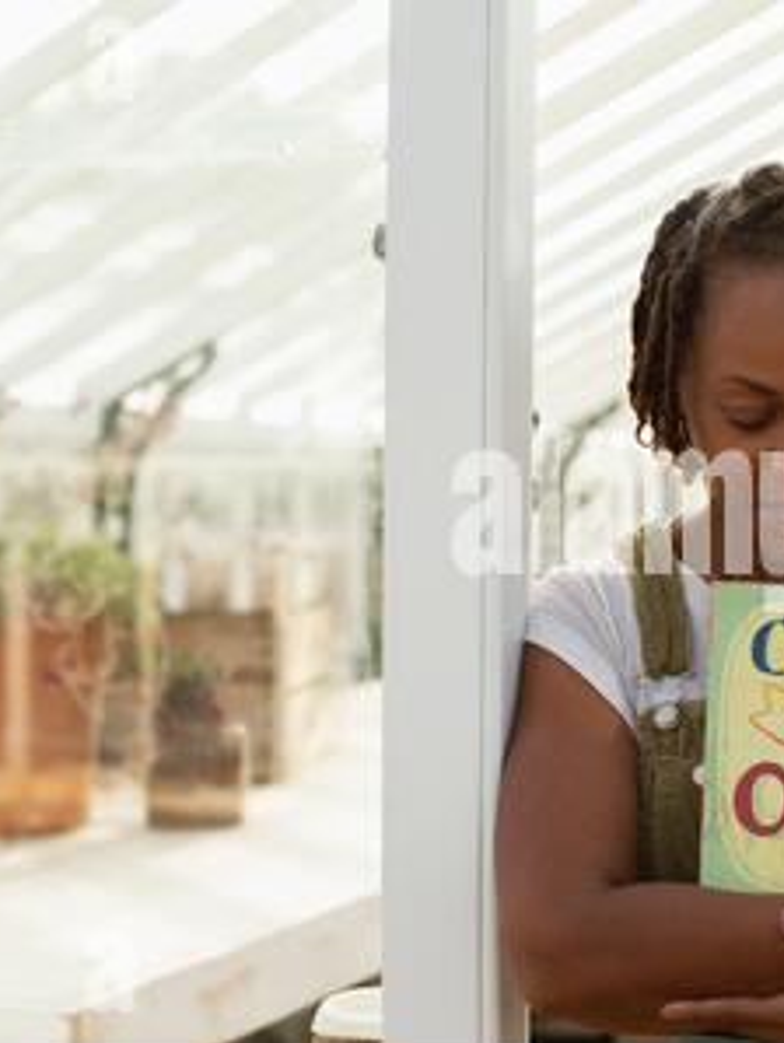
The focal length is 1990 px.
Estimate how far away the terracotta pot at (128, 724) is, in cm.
348.8
